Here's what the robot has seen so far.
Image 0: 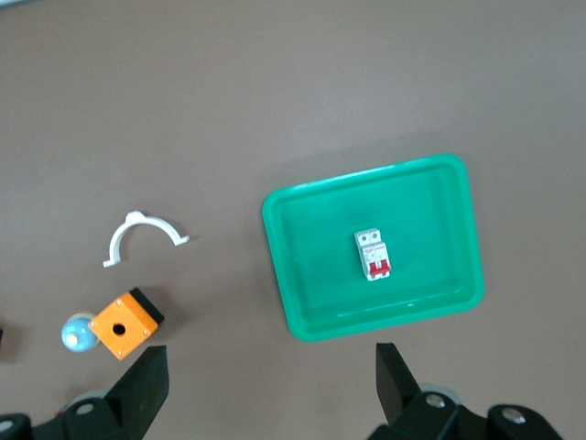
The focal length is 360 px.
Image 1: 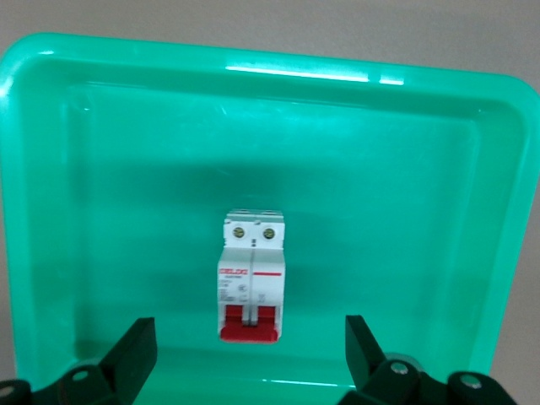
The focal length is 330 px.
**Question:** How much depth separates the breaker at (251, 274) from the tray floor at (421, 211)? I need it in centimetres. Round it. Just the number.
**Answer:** 6

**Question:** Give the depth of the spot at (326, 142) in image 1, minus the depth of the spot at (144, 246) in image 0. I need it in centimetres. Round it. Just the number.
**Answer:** -39

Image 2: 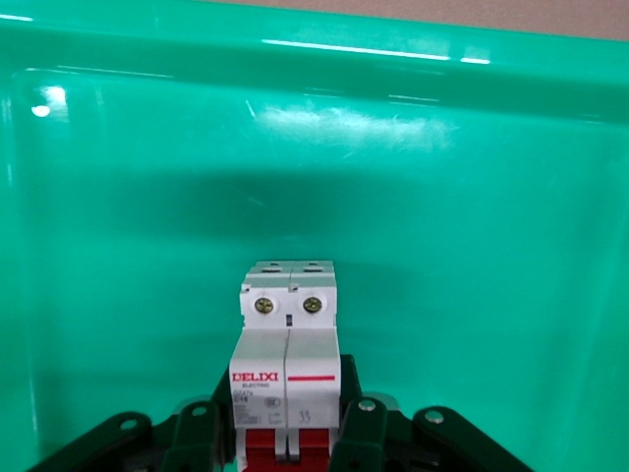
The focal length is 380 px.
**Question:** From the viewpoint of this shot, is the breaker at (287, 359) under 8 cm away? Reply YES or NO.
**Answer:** NO

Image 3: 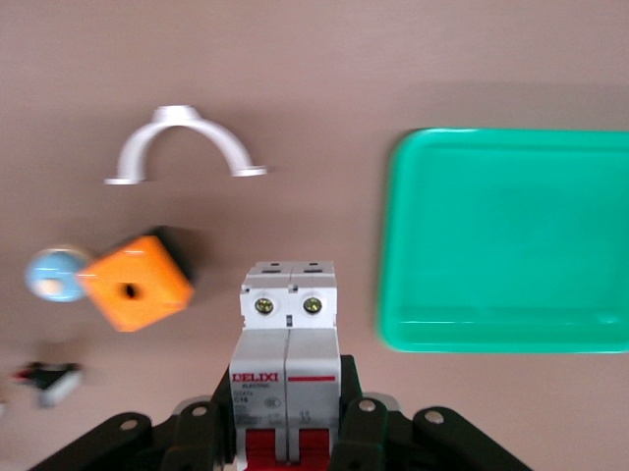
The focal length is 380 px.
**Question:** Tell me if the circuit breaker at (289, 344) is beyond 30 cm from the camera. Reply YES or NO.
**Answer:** NO

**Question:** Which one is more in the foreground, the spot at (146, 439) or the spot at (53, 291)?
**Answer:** spot at (146, 439)

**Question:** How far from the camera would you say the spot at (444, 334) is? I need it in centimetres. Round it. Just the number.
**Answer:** 46

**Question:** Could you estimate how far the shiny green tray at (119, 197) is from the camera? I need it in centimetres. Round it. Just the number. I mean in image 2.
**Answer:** 18

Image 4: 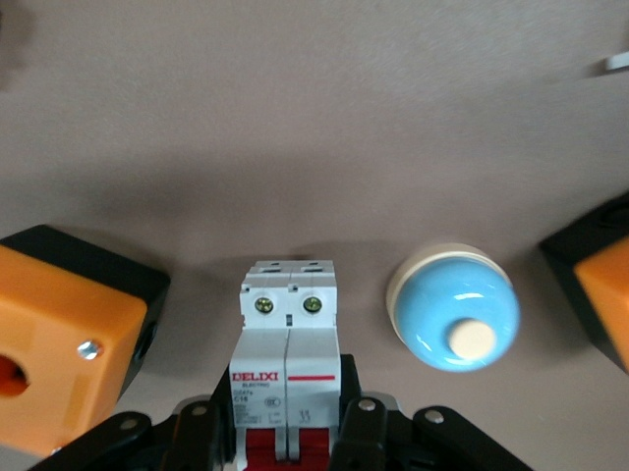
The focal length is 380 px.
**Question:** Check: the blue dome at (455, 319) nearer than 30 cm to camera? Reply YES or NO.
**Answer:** YES

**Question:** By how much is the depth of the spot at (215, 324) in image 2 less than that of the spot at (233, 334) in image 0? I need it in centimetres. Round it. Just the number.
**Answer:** 44

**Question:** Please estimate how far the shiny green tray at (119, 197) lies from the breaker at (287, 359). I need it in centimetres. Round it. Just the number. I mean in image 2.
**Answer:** 11

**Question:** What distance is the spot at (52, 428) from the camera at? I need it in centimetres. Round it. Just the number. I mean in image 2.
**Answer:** 21

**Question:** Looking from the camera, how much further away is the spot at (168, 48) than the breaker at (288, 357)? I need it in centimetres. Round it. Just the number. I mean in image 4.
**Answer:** 4

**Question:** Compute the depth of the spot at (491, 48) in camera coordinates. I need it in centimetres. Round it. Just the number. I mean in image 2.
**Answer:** 13

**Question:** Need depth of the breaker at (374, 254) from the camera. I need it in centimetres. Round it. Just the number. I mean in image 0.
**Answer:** 54

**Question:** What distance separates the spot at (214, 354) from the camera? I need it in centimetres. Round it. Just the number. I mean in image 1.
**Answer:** 26

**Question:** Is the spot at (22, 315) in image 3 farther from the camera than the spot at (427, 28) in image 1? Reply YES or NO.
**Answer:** YES

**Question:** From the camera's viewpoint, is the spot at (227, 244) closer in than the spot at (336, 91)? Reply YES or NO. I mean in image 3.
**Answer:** NO

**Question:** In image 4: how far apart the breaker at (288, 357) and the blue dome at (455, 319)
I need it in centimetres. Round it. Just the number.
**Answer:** 8

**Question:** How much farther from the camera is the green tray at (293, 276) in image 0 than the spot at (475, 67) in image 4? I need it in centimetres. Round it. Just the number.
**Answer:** 44

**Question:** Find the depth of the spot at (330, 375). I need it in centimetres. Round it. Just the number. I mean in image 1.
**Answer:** 26

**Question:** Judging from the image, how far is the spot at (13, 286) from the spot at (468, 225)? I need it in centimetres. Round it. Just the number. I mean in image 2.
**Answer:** 22

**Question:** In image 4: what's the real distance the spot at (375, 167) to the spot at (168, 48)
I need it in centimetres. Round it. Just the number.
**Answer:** 11

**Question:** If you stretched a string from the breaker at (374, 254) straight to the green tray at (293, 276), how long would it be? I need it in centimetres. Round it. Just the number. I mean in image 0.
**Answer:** 15

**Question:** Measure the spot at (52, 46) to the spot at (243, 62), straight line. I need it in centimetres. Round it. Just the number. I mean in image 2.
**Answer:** 8

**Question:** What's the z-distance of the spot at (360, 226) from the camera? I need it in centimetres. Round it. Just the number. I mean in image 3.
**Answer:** 42

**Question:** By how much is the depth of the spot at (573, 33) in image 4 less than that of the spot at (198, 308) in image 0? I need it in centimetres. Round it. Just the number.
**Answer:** 46

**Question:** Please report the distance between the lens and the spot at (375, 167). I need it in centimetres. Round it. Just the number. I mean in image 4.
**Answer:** 18

